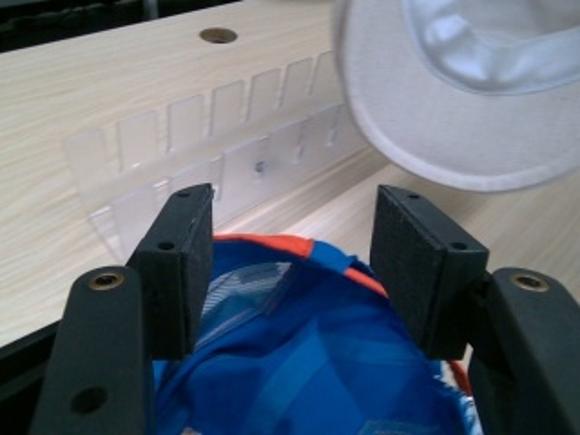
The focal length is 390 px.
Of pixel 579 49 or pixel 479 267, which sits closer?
pixel 479 267

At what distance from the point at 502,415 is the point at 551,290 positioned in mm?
23

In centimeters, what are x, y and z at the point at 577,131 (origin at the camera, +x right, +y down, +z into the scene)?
(16.9, -5.1, 24.0)

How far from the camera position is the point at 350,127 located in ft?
1.095

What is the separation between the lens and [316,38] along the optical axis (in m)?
0.541

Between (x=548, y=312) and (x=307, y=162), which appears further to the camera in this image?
(x=307, y=162)

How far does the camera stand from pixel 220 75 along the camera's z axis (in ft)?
1.443

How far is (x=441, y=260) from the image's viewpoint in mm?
81

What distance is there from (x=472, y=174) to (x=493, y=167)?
0.52 inches

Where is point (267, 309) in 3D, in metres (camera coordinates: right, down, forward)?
(-0.014, 0.055, 0.234)

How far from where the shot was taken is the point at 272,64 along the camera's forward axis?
0.473 metres

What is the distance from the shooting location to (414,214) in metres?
0.095

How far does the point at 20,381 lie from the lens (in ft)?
0.204

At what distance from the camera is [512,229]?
1.078 feet

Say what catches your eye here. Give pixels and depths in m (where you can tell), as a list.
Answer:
- clear plastic strip (202, 136)
- blue cloth (292, 363): 0.178 m

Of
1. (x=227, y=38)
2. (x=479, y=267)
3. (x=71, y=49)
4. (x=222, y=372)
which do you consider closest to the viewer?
(x=479, y=267)

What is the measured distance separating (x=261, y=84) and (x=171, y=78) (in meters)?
0.153

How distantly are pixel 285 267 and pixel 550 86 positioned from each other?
0.189 metres
